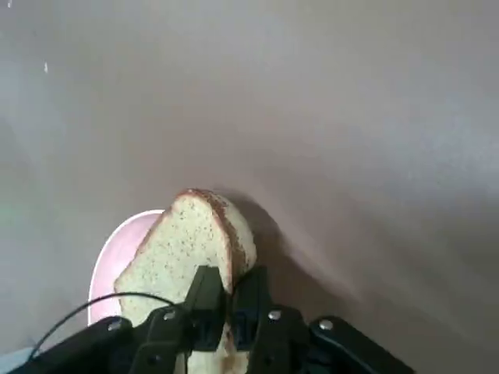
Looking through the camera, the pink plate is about 26.5 cm away.
